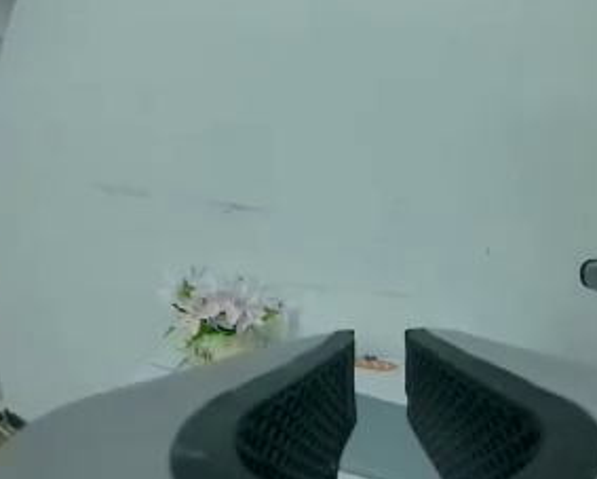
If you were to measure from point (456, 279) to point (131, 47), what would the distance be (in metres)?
0.985

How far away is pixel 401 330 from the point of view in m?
0.692

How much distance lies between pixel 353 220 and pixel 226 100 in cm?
39.5

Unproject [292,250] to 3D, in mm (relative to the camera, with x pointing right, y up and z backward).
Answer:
(-14, -24, -715)

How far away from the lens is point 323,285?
0.714m

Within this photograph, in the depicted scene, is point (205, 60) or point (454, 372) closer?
point (454, 372)

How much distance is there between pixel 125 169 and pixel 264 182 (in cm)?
37.3

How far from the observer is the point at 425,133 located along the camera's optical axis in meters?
0.608

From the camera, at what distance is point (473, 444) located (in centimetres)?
6.8

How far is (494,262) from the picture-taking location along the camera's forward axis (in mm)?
625

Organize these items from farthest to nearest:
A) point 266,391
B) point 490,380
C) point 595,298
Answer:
1. point 595,298
2. point 266,391
3. point 490,380

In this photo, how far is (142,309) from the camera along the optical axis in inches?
32.37

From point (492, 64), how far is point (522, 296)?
1.788 ft

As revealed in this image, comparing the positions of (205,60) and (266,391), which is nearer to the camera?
(266,391)

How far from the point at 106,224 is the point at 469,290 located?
35.49 inches

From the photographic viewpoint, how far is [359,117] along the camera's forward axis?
2.072ft

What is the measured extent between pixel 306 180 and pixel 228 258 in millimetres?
254

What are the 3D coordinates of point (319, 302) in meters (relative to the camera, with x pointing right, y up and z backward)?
(0.045, -0.142, -0.723)

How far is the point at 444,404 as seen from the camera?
8.2 cm

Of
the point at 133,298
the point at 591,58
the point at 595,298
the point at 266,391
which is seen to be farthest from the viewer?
the point at 133,298

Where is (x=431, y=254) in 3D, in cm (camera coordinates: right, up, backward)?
(28.4, -3.9, -65.3)

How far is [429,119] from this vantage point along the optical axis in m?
0.600

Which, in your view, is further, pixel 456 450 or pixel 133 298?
pixel 133 298
